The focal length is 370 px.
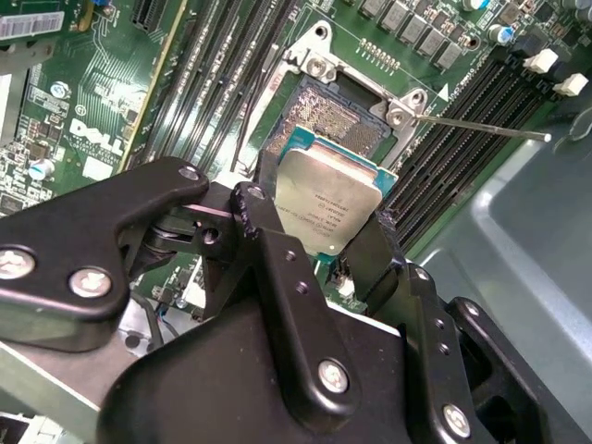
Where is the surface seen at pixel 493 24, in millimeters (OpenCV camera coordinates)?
(88, -87, 161)

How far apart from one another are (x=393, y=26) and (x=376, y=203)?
0.254 ft

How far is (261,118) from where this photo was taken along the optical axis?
0.179 m

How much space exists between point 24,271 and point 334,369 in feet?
0.170

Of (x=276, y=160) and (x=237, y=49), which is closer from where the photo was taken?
(x=276, y=160)

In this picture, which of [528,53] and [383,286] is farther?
[528,53]

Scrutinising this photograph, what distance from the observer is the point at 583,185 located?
0.158m

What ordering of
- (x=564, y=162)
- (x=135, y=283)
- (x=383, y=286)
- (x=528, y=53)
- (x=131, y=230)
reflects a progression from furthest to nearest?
(x=135, y=283)
(x=564, y=162)
(x=528, y=53)
(x=383, y=286)
(x=131, y=230)

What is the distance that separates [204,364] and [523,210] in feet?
0.582

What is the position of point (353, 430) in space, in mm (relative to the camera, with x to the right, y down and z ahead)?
(10, 36, 62)

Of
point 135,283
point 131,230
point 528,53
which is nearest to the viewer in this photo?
point 131,230

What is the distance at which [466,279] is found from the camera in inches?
7.36

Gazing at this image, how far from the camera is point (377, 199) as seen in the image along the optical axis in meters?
0.142

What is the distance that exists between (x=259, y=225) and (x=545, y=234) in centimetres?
13.9

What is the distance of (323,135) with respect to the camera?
0.602ft

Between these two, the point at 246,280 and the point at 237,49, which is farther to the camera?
the point at 237,49

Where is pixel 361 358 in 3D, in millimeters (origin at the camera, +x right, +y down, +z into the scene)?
(14, 30, 78)

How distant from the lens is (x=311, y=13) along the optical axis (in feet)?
0.515

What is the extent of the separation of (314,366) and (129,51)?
0.537 feet

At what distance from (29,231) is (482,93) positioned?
0.621 feet

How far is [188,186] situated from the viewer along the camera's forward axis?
98 millimetres

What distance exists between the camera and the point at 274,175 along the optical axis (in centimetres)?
12.8

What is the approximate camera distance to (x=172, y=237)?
3.93 inches
